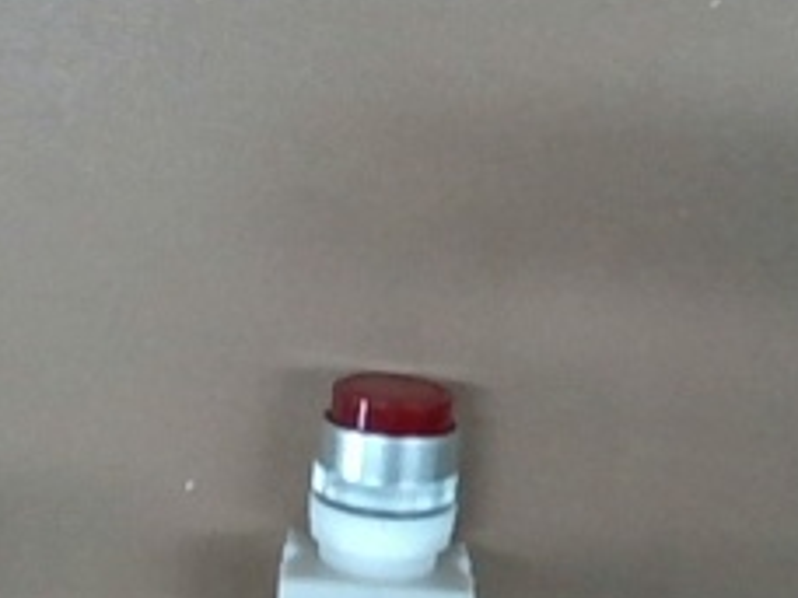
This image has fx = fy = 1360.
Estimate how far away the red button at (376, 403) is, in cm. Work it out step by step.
Real size ≈ 2.3 cm
Endpoints: (330, 403), (453, 403)
Size in the image = 453 − 330 = 123 px
Distance = focal length × real size / size in the image = 1360 × 2.3 / 123 = 25.4 cm
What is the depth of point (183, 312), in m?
0.265
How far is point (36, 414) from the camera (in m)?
0.268
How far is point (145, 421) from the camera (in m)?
0.270
